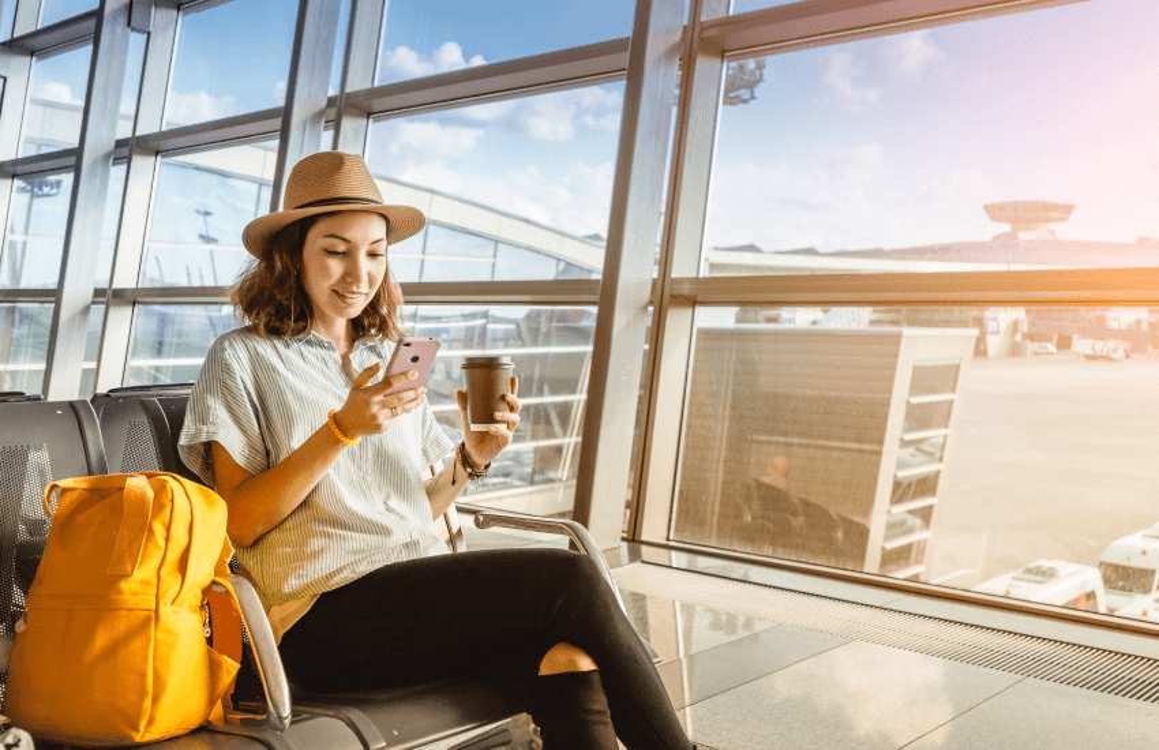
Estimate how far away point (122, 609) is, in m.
1.148
